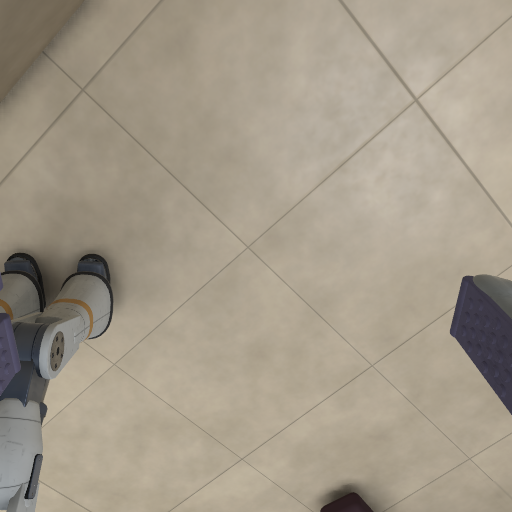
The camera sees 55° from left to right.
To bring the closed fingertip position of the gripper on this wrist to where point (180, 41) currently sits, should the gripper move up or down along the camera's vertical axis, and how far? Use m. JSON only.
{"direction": "up", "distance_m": 0.446}

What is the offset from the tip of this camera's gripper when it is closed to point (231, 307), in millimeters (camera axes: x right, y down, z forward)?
(-58, 120, 1125)

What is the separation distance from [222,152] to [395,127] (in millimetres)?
386

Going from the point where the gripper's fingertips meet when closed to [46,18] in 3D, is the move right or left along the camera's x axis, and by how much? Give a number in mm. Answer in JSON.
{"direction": "left", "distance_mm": 356}

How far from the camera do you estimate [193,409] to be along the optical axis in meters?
1.396

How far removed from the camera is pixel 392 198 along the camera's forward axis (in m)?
1.146

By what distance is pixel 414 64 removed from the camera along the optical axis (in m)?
1.022

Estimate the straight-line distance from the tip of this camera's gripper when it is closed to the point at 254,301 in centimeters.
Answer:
112.4

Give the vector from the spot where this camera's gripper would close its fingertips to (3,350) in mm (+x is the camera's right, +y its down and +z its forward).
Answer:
(-61, 13, -4)

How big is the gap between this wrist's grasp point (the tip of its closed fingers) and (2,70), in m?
0.925

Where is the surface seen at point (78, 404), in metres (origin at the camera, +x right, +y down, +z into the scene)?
(-0.500, 0.418, 1.375)

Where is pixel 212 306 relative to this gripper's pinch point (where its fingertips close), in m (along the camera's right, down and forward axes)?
(-0.106, 0.117, 1.122)

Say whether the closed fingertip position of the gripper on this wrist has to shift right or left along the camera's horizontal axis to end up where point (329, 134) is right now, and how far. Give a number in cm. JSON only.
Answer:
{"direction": "right", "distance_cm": 16.8}

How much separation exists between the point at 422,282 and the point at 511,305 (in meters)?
1.188

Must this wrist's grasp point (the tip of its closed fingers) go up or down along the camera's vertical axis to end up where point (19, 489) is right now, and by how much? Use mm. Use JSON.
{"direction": "down", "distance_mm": 328}

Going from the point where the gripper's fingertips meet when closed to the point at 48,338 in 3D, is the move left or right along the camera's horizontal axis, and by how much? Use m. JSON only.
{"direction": "left", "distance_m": 0.333}

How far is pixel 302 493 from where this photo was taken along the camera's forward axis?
155.7 centimetres

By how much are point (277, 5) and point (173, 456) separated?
124.5cm

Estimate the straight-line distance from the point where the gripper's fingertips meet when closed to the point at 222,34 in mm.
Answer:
971

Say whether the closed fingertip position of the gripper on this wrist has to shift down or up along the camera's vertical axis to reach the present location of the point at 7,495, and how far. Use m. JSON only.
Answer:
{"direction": "down", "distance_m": 0.331}
